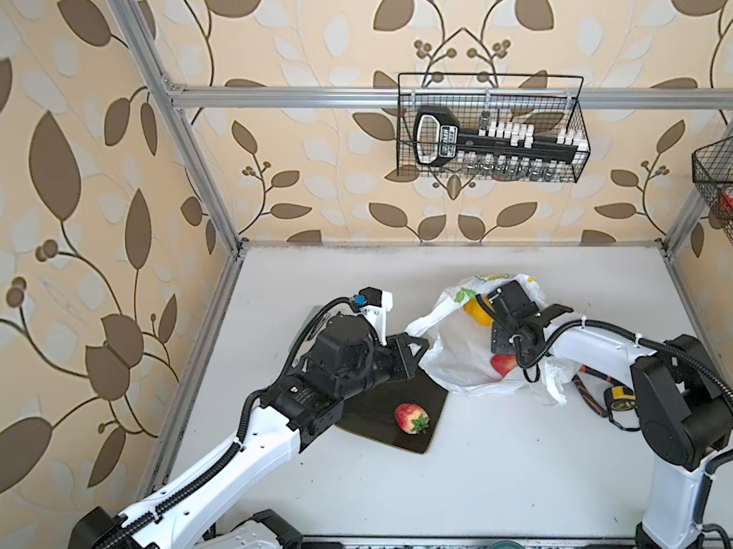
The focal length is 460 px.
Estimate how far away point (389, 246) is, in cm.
123.1
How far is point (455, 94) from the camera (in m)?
0.93
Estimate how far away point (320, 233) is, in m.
1.25
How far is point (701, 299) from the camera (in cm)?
116.7
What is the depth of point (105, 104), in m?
0.79
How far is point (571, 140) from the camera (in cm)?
83.5
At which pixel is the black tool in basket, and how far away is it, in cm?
(437, 140), 86.2 cm
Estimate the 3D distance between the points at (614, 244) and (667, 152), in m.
0.29
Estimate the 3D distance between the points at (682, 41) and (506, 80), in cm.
32.9
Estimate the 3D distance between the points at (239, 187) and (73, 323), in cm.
53.0
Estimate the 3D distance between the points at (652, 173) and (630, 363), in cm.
72.7
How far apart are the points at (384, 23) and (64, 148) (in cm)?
57.3
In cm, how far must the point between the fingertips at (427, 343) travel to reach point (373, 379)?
14.5
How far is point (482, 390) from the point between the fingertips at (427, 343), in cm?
17.6
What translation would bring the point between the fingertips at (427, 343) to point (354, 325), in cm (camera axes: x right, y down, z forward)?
-9.6, -4.4, -17.1
